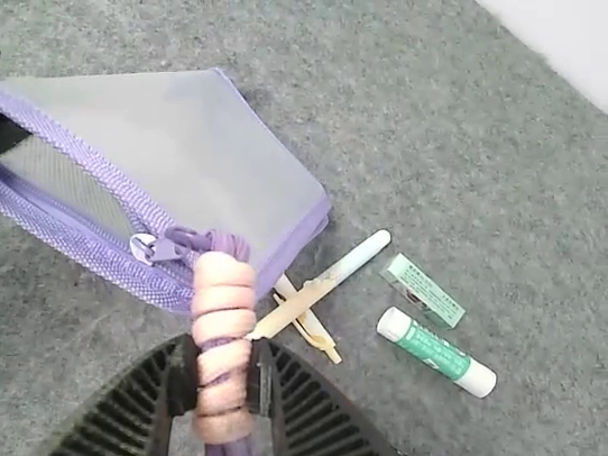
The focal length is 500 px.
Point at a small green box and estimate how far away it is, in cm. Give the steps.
Pixel: (424, 291)
Edges: (389, 262), (457, 323)
Size in the image = √((457 − 389)² + (323 − 262)²) = 91 px
Physical size ≈ 6.0 cm
Distance from the camera = focal length × physical size ÷ size in the image = 500 × 6.0 ÷ 91 = 33.0 cm
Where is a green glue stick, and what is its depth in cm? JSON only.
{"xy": [438, 353], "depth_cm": 32.3}
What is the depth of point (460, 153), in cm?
39.5
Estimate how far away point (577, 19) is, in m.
0.408
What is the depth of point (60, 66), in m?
0.336
